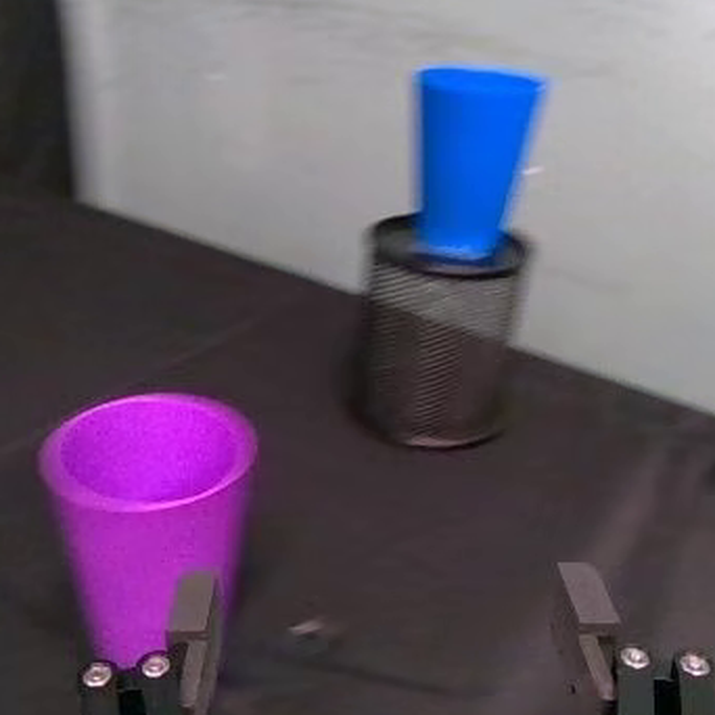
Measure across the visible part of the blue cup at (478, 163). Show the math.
Actual size ≈ 5.0 cm
Edge pixels: (419, 163), (525, 163)
Size in the image = 525 - 419 = 106 px
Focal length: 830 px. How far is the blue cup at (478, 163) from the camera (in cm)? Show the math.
Distance from the camera = focal length * actual size / size in the image = 830 * 5.0 / 106 = 39.2 cm
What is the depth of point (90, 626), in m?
0.286
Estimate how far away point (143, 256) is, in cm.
63.2
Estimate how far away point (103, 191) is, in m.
1.163
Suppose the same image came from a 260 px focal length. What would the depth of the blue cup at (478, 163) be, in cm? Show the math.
Distance from the camera = focal length * actual size / size in the image = 260 * 5.0 / 106 = 12.3 cm
